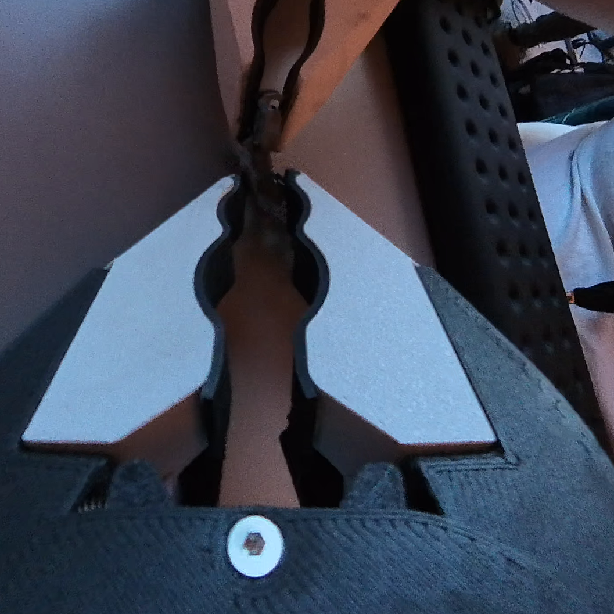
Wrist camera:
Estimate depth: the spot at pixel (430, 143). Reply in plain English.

From the lens, the spot at pixel (430, 143) is about 23.1 cm away.

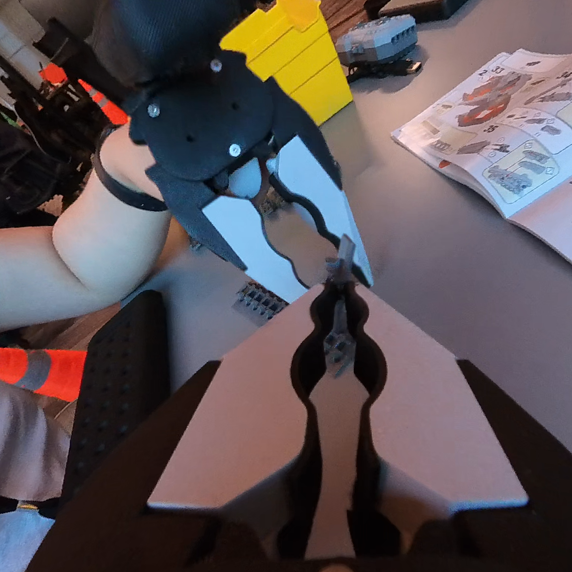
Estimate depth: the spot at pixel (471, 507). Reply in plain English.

From the lens, the spot at pixel (471, 507) is about 5.7 cm away.

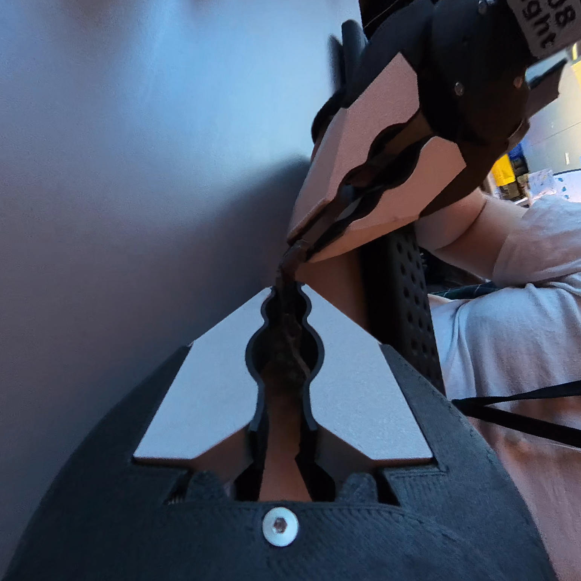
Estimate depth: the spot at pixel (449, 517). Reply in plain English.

From the lens, the spot at pixel (449, 517) is about 5.1 cm away.

